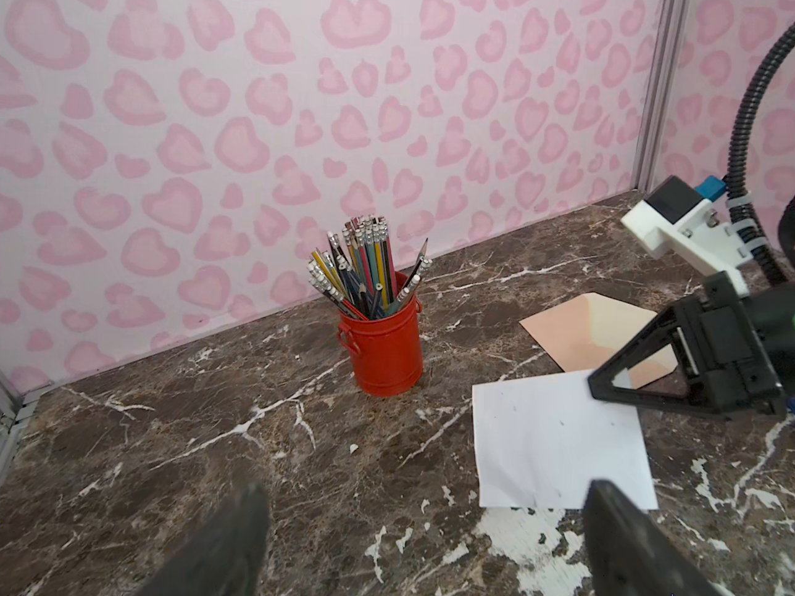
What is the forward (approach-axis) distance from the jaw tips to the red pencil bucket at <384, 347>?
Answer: 326 mm.
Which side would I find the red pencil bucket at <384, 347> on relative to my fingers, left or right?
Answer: Left.
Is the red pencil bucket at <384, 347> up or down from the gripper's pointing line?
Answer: Down.
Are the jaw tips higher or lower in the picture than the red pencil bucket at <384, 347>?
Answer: Lower.
